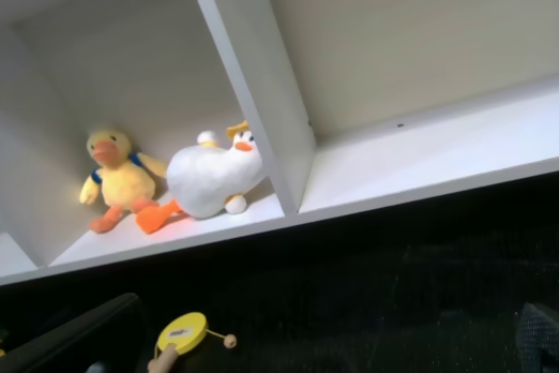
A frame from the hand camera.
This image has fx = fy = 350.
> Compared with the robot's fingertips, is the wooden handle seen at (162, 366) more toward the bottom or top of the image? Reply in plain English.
The wooden handle seen at (162, 366) is closer to the bottom edge than the robot's fingertips.
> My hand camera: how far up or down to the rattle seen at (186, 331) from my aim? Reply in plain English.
Moving 0.21 meters down aligns it.
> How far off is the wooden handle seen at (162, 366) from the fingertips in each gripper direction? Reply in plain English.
0.14 meters to the left, 0.21 meters down and 0.13 meters forward.
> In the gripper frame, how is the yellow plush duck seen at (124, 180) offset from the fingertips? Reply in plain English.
It's 0.25 meters to the left, 0.12 meters down and 0.32 meters forward.
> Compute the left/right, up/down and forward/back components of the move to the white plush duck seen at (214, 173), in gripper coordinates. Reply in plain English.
In the end effector's own frame, reaching the white plush duck seen at (214, 173) takes a move of 0.10 meters to the left, 0.07 meters down and 0.24 meters forward.
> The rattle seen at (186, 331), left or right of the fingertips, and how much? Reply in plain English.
That's 0.13 meters to the left.
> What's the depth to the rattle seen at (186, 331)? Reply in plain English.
Depth: 0.35 meters.
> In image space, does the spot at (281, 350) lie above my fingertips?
No.
